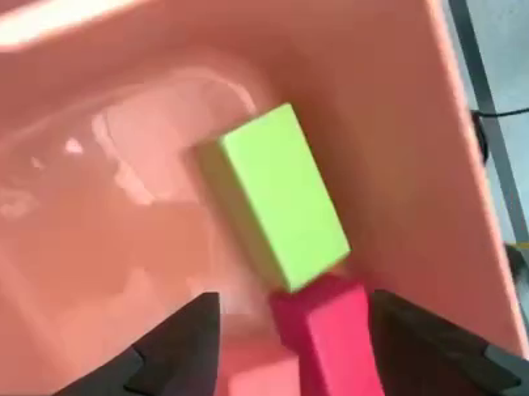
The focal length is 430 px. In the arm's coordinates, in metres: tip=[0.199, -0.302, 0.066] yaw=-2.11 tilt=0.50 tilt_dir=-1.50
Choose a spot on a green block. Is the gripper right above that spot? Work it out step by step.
Green block: at (273, 194)
Spot straight below the gripper: (207, 270)
Offset right in the image ≈ 0.013 m
Offset up in the image ≈ 0.030 m
Image right, in the arm's axes = (cos(yaw), sin(yaw)) = (cos(-2.11), sin(-2.11)) = (-0.513, -0.858)
Image up, in the arm's axes = (-sin(yaw), cos(yaw)) = (0.858, -0.513)
Move = offset right × image right + offset up × image up = 0.013 × (-0.513, -0.858) + 0.030 × (0.858, -0.513) = (0.019, -0.027) m
New position = tip + move = (0.199, -0.302) + (0.019, -0.027) = (0.218, -0.329) m
Length of the move = √(0.019² + (-0.027)²) = 0.033 m
Lined up (within 0.02 m)? 0.033 ≥ 0.02, so no
